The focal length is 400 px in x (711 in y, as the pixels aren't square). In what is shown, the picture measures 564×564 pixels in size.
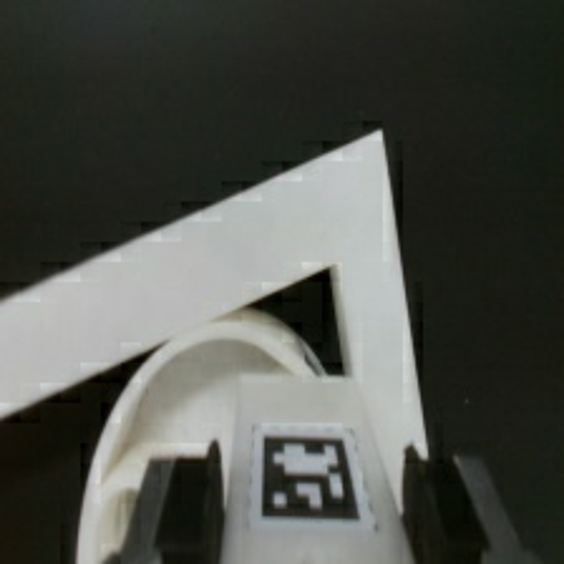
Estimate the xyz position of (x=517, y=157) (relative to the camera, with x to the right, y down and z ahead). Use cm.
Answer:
(9.1, -2.7, 15.7)

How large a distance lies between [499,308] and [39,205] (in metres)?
0.184

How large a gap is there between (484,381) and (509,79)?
6.8cm

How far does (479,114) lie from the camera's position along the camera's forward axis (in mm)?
157

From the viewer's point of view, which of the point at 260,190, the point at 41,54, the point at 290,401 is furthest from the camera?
the point at 41,54

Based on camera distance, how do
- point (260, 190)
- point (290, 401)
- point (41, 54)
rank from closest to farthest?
point (290, 401)
point (260, 190)
point (41, 54)

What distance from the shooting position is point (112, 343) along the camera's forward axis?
0.429 feet

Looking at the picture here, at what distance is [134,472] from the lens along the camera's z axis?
13.6 centimetres

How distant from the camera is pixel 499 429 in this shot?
0.527ft

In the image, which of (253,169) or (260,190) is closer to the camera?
(260,190)

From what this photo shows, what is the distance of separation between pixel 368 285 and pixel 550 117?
0.294 feet

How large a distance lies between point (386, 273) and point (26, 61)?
0.473 feet

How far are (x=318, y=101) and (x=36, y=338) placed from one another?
110 millimetres

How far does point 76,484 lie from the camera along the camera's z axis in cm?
16.0

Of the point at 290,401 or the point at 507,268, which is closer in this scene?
the point at 290,401

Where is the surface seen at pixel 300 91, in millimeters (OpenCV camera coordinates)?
(6, -41, 156)

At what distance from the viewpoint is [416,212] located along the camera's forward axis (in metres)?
0.158

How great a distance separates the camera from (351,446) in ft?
0.298

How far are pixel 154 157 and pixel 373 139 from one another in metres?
0.085

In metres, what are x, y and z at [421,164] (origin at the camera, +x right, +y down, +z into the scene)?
(0.054, -0.025, 0.157)

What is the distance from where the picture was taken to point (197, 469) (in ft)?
0.263

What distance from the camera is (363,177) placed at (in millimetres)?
129

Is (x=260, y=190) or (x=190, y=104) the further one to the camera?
(x=190, y=104)
